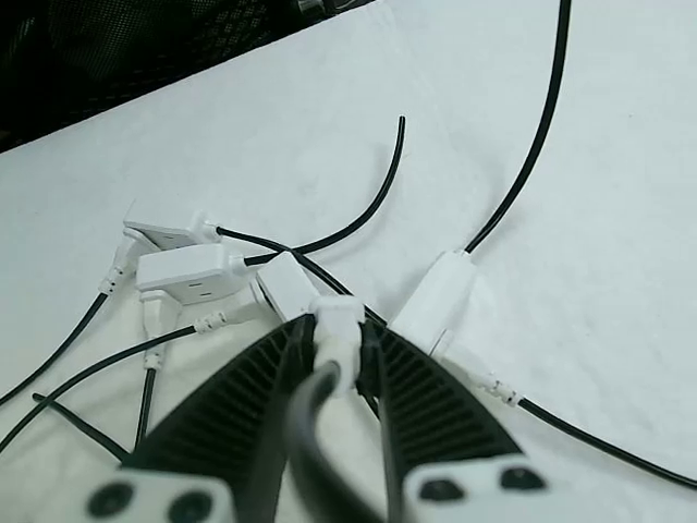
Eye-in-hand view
Compute the depth difference, pixel <117, 397> minus pixel <657, 505>.
Roughly 8.1 cm
What's the z-distance of pixel <379, 191> from the camera?
Roughly 27.2 cm
Estimate, in the real 3D scene, the distance from pixel <379, 191> to pixel <117, 397>.
Roughly 17.5 cm
the depth at pixel <590, 350>?
Roughly 20.6 cm
Is pixel <403, 372> or pixel <356, 74> the nearer one?
Pixel <403, 372>
Depth estimate for pixel <239, 442>, please.
Roughly 8.8 cm
